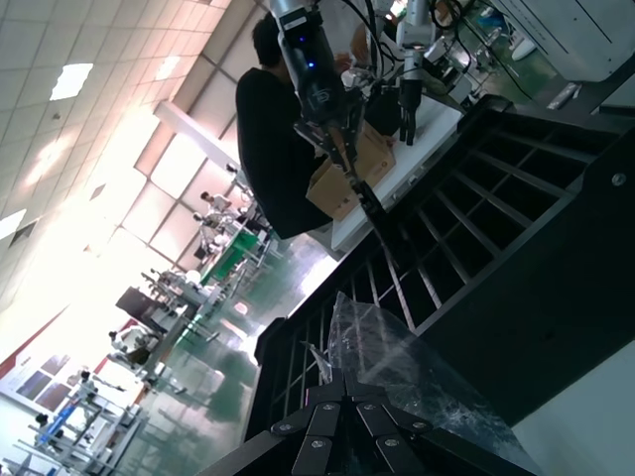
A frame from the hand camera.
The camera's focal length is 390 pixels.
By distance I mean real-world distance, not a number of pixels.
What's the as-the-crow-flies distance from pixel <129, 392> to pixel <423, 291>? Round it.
8.0 metres.

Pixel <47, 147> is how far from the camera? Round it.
5.0 metres.

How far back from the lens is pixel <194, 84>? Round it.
7.2 metres.

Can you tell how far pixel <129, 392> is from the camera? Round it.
7.0 metres.

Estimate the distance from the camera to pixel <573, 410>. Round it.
0.4 metres.

